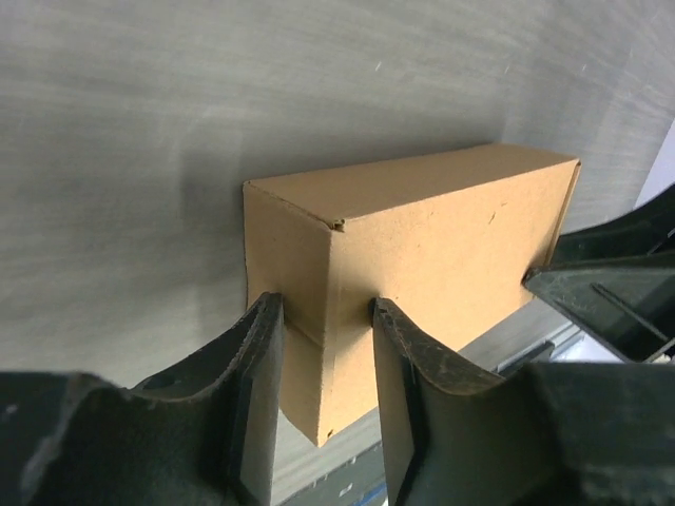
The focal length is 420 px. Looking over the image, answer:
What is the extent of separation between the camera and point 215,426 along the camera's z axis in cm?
6.1

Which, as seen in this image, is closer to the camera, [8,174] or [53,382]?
[53,382]

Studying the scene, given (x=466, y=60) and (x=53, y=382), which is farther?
(x=466, y=60)

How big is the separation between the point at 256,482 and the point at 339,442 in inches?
7.56

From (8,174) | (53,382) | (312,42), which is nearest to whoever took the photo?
(53,382)

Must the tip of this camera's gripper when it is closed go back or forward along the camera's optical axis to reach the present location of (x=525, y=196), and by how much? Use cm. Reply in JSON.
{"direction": "forward", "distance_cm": 4.8}

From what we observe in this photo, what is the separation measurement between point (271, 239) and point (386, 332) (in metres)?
0.054

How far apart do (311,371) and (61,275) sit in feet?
0.270

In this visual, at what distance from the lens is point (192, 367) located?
8.3 centimetres

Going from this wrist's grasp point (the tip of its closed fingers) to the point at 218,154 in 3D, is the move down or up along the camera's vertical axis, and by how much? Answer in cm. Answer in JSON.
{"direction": "up", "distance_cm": 5.2}

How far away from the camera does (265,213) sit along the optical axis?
0.139 meters

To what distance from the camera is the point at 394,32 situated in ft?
0.550

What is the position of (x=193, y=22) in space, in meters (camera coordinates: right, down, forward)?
(-0.041, -0.066, 0.117)

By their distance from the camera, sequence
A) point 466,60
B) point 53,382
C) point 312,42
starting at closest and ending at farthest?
1. point 53,382
2. point 312,42
3. point 466,60

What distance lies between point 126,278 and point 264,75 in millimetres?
80

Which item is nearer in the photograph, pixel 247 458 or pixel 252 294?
pixel 247 458

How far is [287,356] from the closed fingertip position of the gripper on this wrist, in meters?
0.025

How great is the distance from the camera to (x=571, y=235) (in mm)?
266

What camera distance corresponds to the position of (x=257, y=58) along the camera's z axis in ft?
0.437

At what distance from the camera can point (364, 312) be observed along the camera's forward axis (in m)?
0.143

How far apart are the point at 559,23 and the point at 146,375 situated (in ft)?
0.983

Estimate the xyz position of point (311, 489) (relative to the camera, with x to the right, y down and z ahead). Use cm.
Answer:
(-1.8, 15.5, 27.1)

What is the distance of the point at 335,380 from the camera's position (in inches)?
5.73

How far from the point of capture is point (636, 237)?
260 mm

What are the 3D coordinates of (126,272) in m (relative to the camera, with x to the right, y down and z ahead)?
(-0.068, 0.006, 0.132)

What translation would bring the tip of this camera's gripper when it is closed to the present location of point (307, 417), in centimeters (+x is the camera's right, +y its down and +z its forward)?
(-0.8, 4.2, 0.4)

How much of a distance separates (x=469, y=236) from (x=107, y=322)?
0.140 meters
